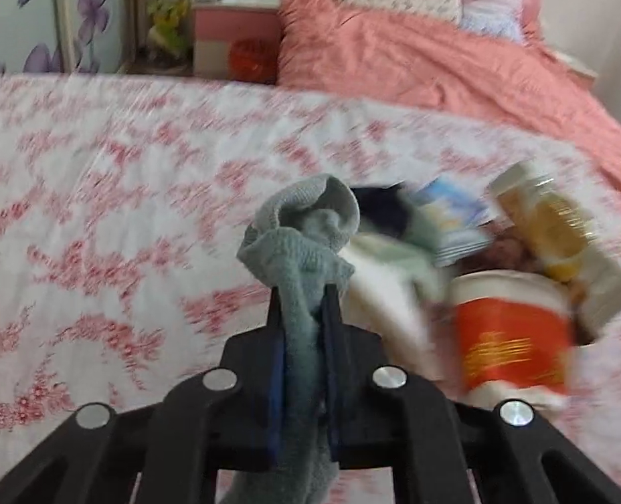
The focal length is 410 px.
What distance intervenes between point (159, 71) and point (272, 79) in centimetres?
78.3

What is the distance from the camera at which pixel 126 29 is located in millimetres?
1864

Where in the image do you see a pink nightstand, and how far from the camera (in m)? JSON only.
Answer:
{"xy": [237, 33], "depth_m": 1.722}

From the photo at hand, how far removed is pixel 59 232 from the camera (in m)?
0.259

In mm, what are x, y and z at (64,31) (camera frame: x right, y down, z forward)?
(-960, -824, 1209)

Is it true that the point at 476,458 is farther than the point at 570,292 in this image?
No

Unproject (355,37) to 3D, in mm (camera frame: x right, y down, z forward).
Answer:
(175, -808, 1398)

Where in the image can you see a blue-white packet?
(455, 214)

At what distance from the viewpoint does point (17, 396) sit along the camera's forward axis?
175mm

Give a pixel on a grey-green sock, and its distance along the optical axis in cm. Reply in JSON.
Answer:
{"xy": [301, 247], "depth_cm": 11.7}

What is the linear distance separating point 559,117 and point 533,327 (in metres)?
1.389

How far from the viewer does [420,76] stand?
1229 mm

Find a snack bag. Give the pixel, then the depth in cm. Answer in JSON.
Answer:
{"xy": [562, 234], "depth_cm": 25.2}

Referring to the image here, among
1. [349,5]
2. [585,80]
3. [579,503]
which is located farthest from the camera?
[585,80]

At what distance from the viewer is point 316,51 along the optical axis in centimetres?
125.2

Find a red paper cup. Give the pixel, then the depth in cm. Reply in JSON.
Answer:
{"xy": [512, 334], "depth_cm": 21.3}

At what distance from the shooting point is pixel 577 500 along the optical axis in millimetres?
51

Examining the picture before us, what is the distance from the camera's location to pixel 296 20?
1.457m

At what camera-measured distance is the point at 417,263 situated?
23.6cm

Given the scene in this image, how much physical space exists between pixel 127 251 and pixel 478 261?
23.9 centimetres

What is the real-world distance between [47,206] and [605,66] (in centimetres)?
342.2

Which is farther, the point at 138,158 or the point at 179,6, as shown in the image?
the point at 179,6
